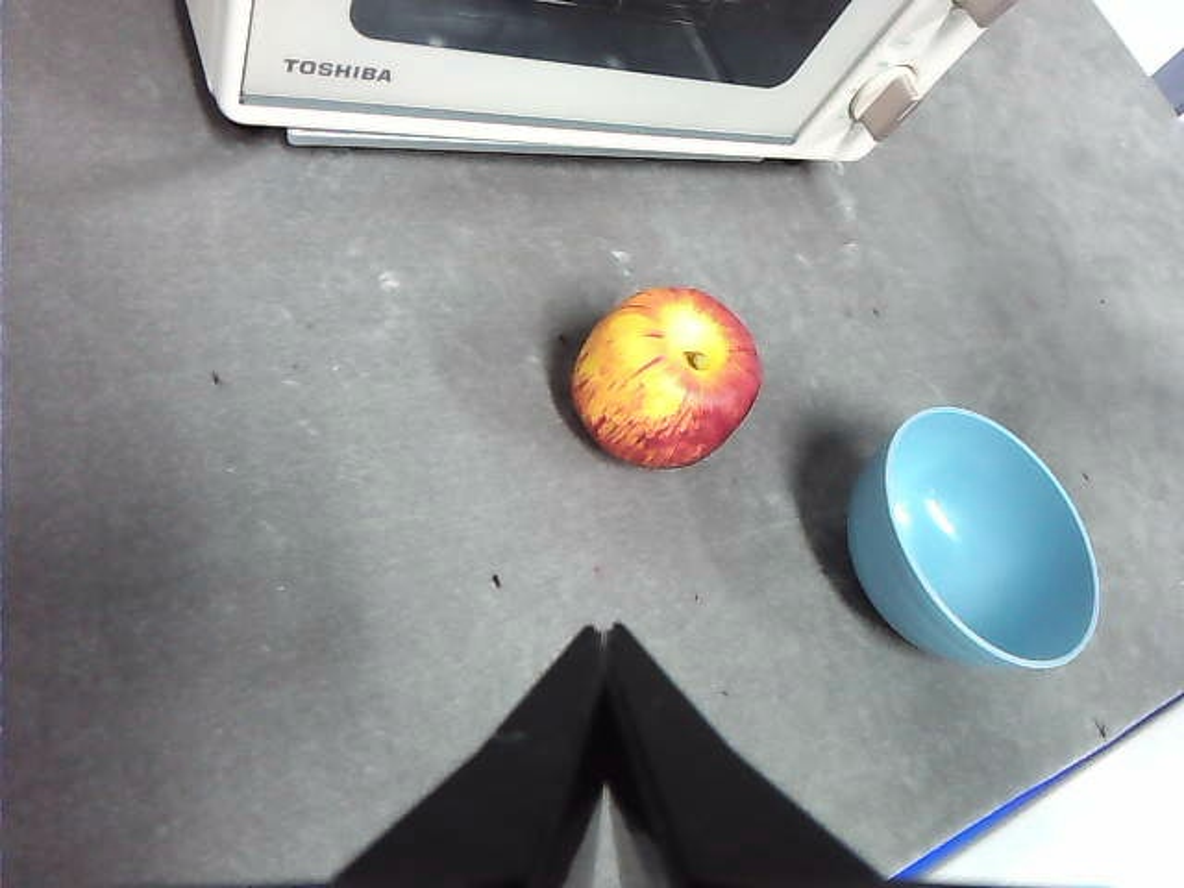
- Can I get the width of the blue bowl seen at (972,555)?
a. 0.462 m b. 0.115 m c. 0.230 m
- b
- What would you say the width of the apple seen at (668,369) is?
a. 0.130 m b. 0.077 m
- b
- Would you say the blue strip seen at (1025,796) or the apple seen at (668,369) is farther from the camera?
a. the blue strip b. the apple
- a
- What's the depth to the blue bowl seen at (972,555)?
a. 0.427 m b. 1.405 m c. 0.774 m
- a
